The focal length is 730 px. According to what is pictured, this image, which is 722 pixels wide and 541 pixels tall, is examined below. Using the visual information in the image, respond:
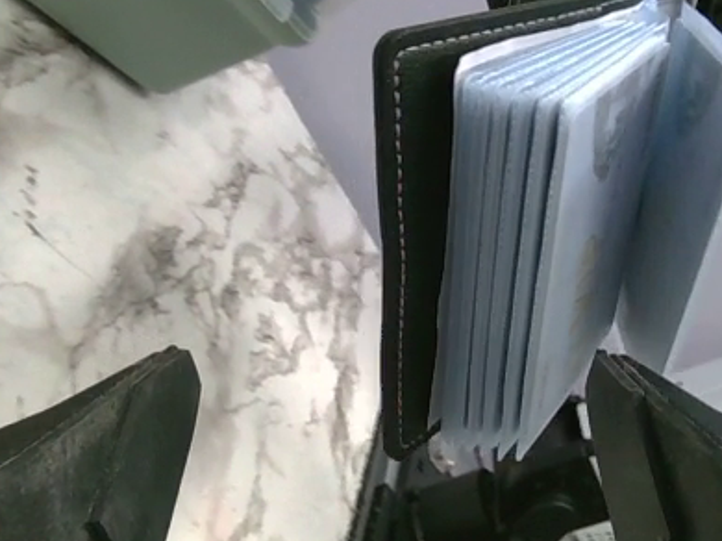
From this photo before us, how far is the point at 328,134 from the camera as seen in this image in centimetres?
72.2

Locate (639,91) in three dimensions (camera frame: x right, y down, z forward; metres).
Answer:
(0.059, -0.038, 0.149)

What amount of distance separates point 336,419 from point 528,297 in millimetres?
372

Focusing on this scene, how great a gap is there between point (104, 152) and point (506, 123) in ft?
1.040

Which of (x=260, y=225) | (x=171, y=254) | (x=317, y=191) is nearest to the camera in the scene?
(x=171, y=254)

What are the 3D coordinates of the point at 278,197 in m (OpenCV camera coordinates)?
(-0.064, -0.057, 0.577)

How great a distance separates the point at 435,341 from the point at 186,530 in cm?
21.6

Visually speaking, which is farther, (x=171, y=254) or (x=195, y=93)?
(x=195, y=93)

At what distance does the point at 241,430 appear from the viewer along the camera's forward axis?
40.1 cm

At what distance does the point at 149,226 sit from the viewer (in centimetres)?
40.6

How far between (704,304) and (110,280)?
1.987 feet

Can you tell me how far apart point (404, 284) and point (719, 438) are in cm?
7.1

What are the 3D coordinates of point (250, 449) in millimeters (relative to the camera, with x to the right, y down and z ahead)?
(-59, 97, 400)

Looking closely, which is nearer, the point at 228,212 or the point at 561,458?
the point at 561,458

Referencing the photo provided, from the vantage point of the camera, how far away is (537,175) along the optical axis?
131 millimetres

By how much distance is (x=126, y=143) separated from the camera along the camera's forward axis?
1.380 feet

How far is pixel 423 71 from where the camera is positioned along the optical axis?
0.128m

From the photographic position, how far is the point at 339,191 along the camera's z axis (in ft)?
2.324

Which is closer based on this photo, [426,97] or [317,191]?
[426,97]

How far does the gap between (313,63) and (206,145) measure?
0.237 meters

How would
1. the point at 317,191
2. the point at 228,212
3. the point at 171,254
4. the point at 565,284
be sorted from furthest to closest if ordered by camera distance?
the point at 317,191 > the point at 228,212 > the point at 171,254 > the point at 565,284

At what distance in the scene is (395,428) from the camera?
0.172 metres

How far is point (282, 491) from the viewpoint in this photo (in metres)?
0.408
